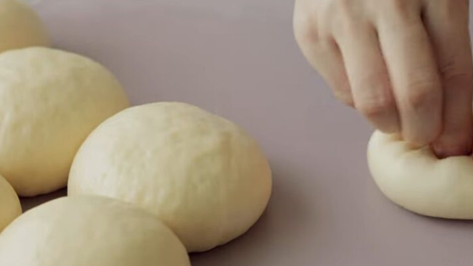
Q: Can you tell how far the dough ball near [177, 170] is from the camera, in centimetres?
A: 49.3 cm
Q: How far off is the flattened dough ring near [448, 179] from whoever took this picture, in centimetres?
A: 50.5 cm
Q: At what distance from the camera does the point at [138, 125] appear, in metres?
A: 0.509 m
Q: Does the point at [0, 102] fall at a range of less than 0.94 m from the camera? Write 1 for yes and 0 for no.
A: 1
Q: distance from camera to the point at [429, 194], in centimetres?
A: 50.8 cm
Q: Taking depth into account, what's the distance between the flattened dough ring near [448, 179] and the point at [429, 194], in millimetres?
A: 11 mm
